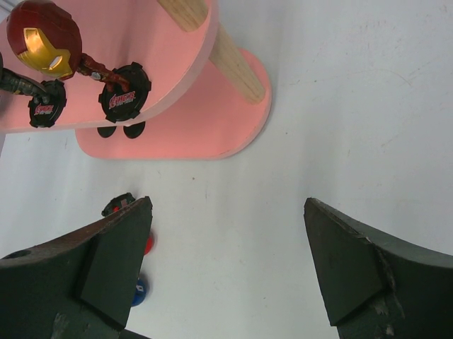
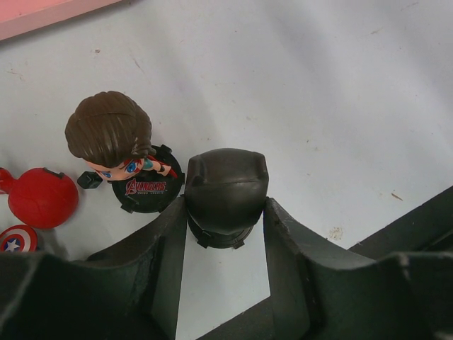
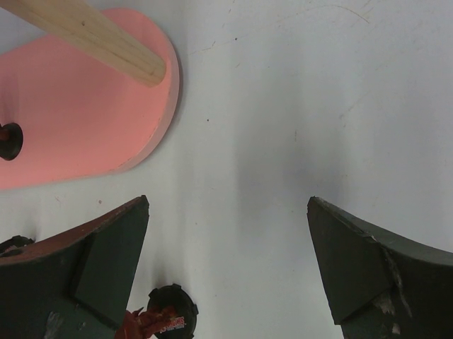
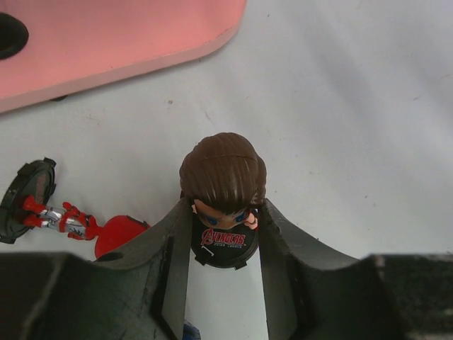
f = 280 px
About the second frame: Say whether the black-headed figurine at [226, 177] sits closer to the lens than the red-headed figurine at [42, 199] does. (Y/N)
Y.
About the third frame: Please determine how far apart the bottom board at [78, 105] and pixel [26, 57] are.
I get 118 millimeters.
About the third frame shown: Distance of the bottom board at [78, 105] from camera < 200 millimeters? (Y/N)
N.
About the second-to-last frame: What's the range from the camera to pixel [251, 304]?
243 millimeters, roughly.
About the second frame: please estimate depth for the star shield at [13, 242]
176 millimeters from the camera.
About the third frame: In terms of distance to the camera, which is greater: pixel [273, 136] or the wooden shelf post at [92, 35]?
Pixel [273, 136] is further away.
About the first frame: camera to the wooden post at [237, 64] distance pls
Somewhere near 301 millimeters.
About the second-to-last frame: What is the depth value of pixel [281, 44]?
That's 252 millimeters.
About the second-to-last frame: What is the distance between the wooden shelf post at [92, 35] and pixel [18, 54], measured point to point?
~246 millimeters
